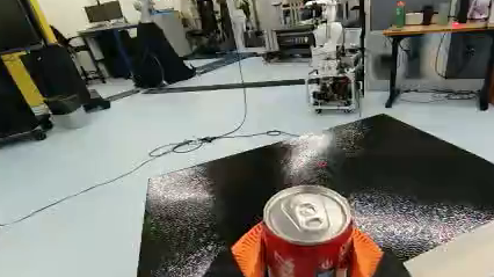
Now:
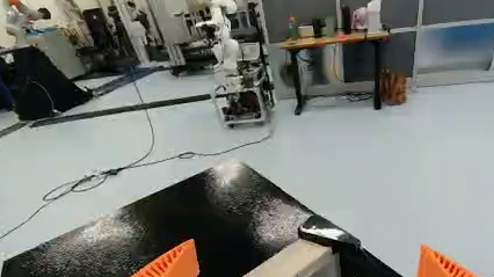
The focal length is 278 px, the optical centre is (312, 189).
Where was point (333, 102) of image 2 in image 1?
[428, 98]
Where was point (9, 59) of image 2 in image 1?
[133, 33]
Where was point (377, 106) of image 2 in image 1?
[483, 106]
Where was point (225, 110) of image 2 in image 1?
[315, 94]
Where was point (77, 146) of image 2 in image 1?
[179, 114]
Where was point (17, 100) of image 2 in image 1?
[135, 69]
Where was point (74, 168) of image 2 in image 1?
[176, 132]
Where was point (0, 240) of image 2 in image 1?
[113, 182]
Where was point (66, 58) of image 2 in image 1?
[178, 37]
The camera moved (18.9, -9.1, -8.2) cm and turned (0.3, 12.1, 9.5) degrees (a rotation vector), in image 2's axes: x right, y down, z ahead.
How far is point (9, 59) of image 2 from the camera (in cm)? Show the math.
In image 1: (133, 33)
Lens distortion: too large to triangulate
Estimated depth: about 447.3 cm
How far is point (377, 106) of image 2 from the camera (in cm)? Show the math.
In image 1: (483, 106)
Lens distortion: small
Without the rotation = (483, 106) rotated by (-0.3, -12.1, -9.5) degrees = (397, 95)
Shift in x = 397 - 377 = 20 px
Pixels from centre = 397 - 312 = 85 px
Depth = (focal length * move right - pixels from centre * move ahead) / shift = (278 * 18.9 - 85 * (-8.2)) / 20 = (5254.2 - (-697)) / 20 = 5951.2 / 20 = 297.6 cm
